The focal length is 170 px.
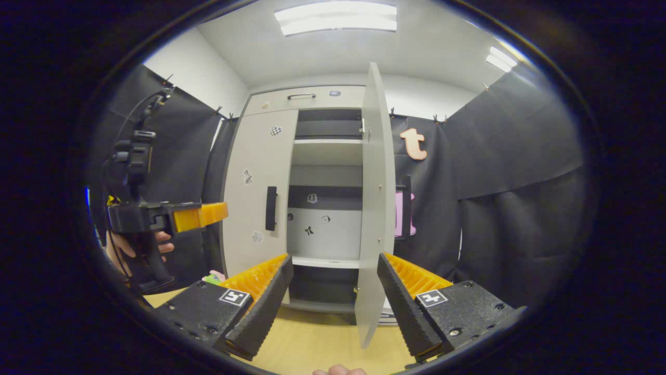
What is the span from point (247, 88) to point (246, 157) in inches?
77.62

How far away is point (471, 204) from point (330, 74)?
2081mm

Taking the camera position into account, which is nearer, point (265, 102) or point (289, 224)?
point (265, 102)

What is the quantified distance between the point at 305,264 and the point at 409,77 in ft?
7.045

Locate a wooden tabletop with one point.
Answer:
(312,344)

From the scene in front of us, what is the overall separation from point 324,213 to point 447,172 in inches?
36.81

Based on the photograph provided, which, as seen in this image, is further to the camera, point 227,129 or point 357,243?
point 227,129

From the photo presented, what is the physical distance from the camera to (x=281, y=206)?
0.488 m

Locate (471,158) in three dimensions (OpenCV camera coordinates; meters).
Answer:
(0.898, -0.250, 0.802)

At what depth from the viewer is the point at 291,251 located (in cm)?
75.2

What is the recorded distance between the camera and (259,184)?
500 millimetres

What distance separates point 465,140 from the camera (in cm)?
83.5

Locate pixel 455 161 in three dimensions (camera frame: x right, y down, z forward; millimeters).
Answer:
(892, -255, 979)

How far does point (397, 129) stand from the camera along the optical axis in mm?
1139

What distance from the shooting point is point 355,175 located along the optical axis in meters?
0.775

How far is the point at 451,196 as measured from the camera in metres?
0.958

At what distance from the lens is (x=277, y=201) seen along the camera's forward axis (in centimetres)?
49.0

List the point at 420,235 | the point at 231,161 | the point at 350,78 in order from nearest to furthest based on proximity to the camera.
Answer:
the point at 231,161 < the point at 420,235 < the point at 350,78
